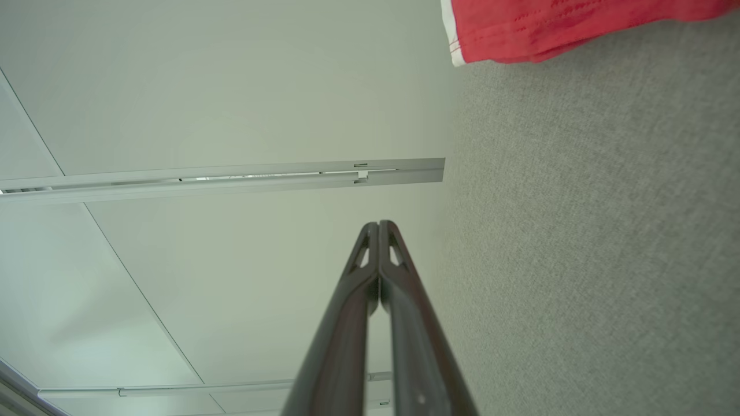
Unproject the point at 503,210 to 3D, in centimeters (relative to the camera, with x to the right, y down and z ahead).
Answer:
(11.3, 0.2, 23.9)

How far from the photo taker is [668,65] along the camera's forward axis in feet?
0.351

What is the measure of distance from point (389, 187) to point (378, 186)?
0.031m

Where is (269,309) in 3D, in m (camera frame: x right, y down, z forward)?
(-0.349, 0.352, 0.984)

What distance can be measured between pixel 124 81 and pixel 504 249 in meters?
0.791

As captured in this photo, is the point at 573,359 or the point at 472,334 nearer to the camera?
the point at 573,359

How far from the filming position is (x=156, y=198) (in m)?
0.729

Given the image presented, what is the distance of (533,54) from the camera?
140 mm

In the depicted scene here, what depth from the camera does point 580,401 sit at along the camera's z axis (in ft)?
0.535

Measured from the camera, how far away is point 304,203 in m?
0.773

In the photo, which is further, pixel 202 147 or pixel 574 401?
pixel 202 147

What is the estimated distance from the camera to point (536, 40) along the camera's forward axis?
132 millimetres

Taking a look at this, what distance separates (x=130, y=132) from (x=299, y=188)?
1.331 ft

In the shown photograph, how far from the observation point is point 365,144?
27.59 inches

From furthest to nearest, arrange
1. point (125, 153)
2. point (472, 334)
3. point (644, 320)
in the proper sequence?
point (125, 153) > point (472, 334) > point (644, 320)

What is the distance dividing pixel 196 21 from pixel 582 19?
670mm

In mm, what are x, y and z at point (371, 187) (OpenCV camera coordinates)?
(5, -55, 767)

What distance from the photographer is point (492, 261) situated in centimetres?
26.1

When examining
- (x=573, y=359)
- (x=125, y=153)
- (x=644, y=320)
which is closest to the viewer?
(x=644, y=320)

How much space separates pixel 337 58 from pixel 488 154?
1.510ft

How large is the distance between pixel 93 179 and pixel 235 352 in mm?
774

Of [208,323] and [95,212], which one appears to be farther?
[208,323]

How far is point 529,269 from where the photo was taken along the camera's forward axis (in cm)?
20.6
